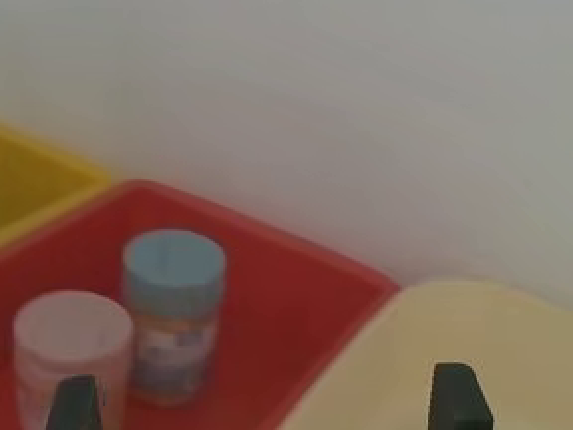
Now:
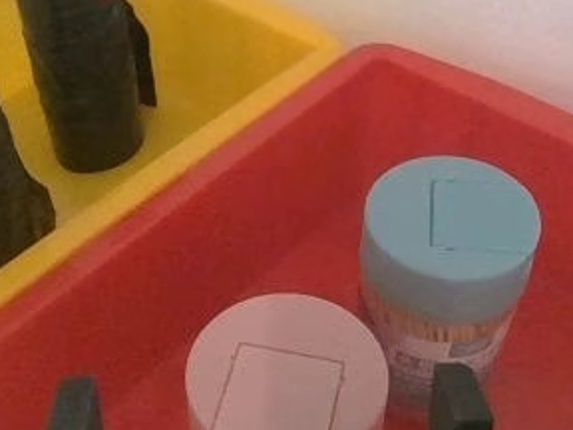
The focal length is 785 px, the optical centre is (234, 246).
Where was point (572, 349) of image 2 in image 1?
[261, 364]
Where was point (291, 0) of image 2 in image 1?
[84, 157]
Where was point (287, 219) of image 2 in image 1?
[78, 287]
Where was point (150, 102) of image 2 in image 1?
out of view
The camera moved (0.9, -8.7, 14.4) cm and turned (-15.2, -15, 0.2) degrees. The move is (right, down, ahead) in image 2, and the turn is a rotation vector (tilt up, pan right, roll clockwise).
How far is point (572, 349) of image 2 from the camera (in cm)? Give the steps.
Same point in image 1: (261, 364)
Lens distortion: small
With the camera's turn undone = (261, 364) rotated by (15.2, 15, -0.2) degrees = (474, 153)
Parallax in y = 153 − 349 = -196 px
Pixels from centre = 153 − 246 = -93 px
Depth = (focal length × move down − pixels from centre × move ahead) ÷ parallax = (785 × (-8.7) − (-93) × 14.4) ÷ (-196) = (-6829.5 − (-1339.2)) ÷ (-196) = -5490.3 ÷ (-196) = 28.0 cm
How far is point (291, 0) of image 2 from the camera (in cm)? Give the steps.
Same point in image 1: (84, 157)
Lens distortion: small
With the camera's turn undone = (84, 157) rotated by (15.2, 15, -0.2) degrees = (289, -64)
Parallax in y = -64 − 0 = -64 px
Pixels from centre = -64 − 246 = -310 px
Depth = (focal length × move down − pixels from centre × move ahead) ÷ parallax = (785 × (-8.7) − (-310) × 14.4) ÷ (-64) = (-6829.5 − (-4464)) ÷ (-64) = -2365.5 ÷ (-64) = 37.0 cm
